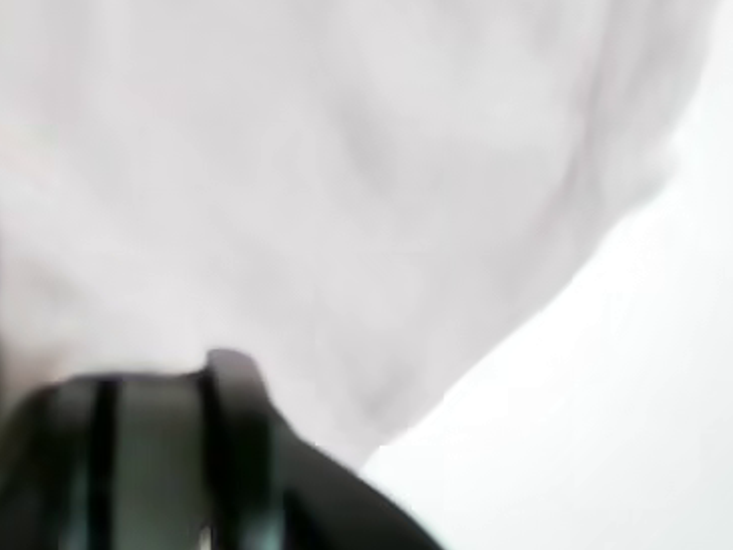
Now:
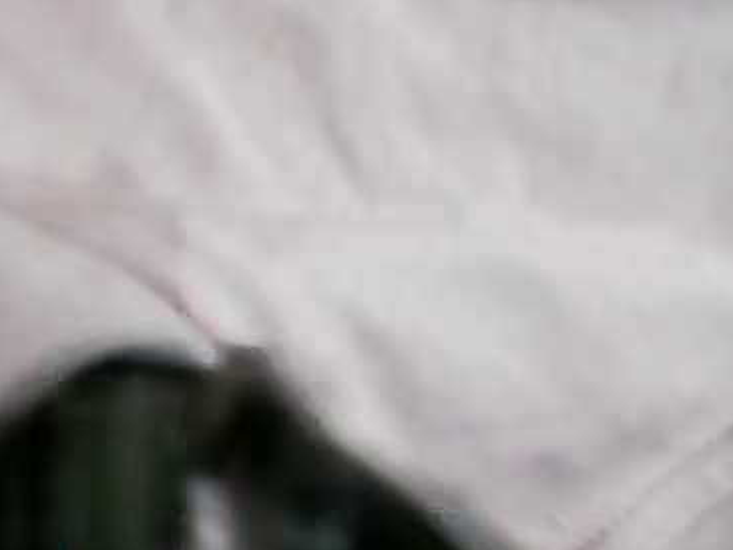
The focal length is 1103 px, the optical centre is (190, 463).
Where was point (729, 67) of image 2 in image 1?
out of view
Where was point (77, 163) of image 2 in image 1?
out of view
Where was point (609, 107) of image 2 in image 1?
out of view
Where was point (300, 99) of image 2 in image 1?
out of view
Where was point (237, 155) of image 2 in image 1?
out of view
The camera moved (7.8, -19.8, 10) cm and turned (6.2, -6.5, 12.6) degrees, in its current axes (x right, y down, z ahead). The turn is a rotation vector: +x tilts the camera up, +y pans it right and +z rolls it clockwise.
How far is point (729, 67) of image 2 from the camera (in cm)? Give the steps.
In image 1: out of view, so can't triangulate
Depth ≈ 16.7 cm
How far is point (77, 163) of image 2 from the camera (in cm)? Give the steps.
In image 1: out of view, so can't triangulate
Depth ≈ 12.3 cm
